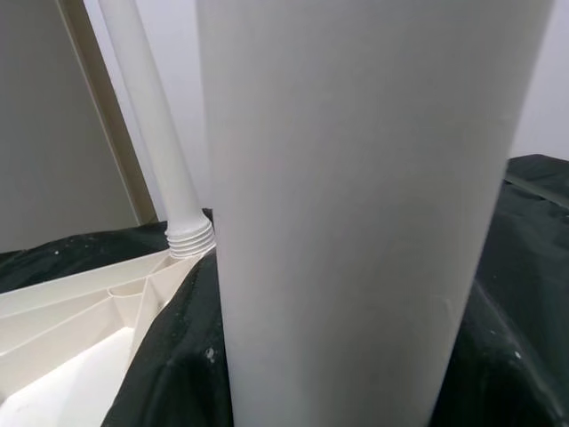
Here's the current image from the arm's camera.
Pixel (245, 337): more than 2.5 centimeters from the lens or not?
yes
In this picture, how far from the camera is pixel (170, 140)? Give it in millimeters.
424 millimeters
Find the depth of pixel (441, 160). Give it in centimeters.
5.0 centimeters
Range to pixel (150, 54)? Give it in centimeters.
39.4 centimeters
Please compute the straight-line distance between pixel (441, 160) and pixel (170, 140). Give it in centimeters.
41.2 centimeters
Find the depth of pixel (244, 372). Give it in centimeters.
5.8 centimeters
